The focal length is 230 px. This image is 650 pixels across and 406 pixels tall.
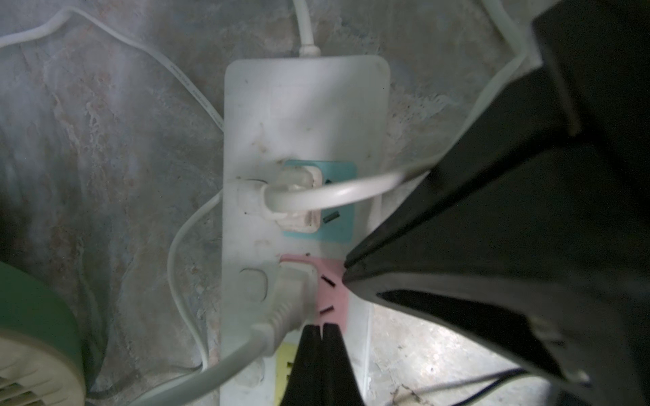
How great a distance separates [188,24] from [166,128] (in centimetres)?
6.1

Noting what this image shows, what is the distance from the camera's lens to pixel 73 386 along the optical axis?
0.131 metres

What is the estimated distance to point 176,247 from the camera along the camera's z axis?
0.499ft

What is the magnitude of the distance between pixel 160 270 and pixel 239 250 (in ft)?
0.268

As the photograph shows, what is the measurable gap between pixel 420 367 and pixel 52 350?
20.5cm

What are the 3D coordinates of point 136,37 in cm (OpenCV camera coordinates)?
(-11.9, -10.1, 14.6)

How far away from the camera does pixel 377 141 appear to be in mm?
102

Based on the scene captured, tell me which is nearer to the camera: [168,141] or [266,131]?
[266,131]

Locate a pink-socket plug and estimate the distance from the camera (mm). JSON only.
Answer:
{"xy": [293, 291], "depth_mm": 96}

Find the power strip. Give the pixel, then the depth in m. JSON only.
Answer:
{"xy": [306, 106], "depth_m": 0.106}

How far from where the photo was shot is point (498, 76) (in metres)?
0.114

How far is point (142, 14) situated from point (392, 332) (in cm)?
24.1

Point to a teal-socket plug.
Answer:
[299, 197]

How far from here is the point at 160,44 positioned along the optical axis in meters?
0.143

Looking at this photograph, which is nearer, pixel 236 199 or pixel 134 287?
pixel 236 199

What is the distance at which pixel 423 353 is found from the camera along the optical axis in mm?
132

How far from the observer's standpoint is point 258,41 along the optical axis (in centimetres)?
13.3

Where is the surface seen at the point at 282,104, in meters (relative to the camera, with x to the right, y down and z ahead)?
(-0.019, -0.045, 0.109)

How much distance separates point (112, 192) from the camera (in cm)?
15.7

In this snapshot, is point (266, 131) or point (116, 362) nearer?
point (266, 131)
